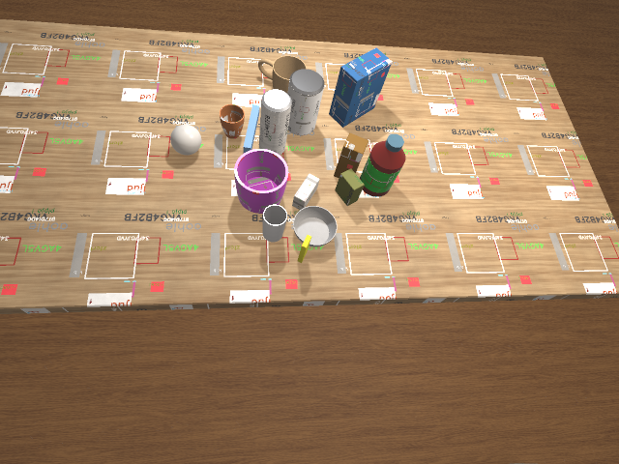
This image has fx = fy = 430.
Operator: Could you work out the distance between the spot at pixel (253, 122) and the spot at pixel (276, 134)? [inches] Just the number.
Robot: 3.6
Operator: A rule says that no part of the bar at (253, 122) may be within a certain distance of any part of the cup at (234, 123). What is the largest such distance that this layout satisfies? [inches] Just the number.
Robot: 0.4
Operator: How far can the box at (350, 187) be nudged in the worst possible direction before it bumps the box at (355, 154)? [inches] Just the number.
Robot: 0.4
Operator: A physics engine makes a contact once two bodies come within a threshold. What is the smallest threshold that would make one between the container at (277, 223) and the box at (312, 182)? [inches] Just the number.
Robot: 1.9
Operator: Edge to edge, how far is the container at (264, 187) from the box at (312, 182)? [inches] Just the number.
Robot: 0.8
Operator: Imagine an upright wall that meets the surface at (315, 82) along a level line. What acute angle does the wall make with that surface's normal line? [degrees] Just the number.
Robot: 1
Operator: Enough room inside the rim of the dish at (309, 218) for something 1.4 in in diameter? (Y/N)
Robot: Y.
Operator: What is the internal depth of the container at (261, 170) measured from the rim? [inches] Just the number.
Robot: 2.9
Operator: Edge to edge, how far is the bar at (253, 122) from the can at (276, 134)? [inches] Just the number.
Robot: 0.5
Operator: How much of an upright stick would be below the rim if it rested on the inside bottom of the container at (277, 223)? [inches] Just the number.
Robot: 2.5
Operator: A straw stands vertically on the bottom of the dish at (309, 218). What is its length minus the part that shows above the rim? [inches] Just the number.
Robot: 1.0
